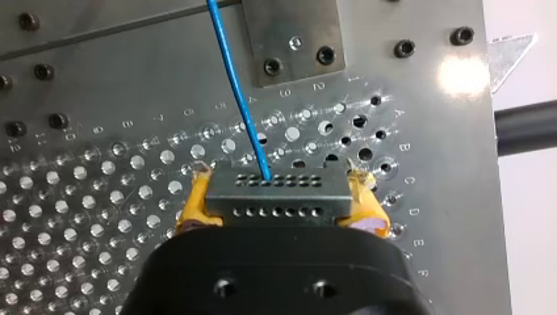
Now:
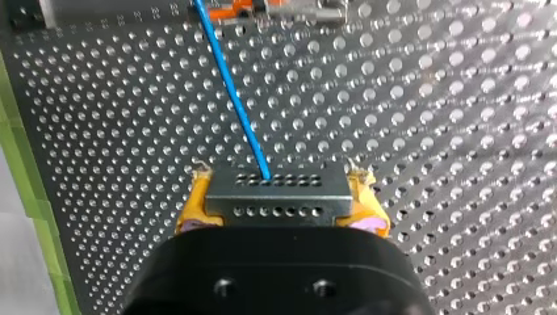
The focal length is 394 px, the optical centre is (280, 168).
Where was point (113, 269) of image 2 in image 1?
out of view
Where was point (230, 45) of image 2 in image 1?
out of view
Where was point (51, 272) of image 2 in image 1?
out of view
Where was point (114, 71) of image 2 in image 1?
out of view
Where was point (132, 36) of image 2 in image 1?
out of view
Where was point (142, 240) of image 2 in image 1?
out of view
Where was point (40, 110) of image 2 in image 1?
out of view
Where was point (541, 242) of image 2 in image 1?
out of view
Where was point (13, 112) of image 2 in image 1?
out of view
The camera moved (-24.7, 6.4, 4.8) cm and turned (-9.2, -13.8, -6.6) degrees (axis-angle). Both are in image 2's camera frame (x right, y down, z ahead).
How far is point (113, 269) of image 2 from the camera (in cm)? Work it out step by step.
Same point in image 1: out of view, so can't triangulate
Depth by eye: about 47.7 cm
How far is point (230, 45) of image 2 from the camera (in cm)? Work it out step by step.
Same point in image 1: out of view, so can't triangulate
Depth by eye: about 34.3 cm
